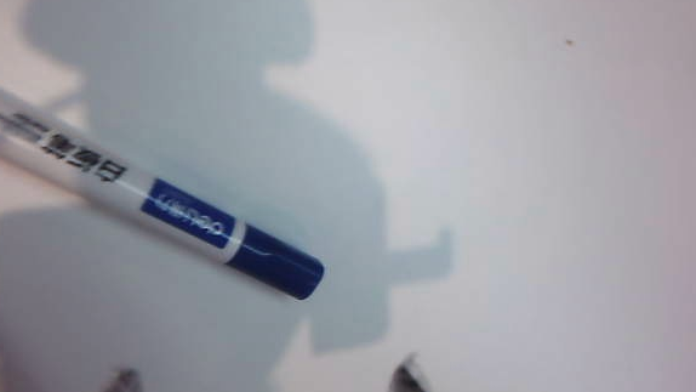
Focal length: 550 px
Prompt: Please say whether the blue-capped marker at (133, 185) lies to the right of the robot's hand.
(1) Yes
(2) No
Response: 2

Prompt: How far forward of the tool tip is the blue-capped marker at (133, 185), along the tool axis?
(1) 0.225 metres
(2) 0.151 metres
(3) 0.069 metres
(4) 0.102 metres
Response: 3

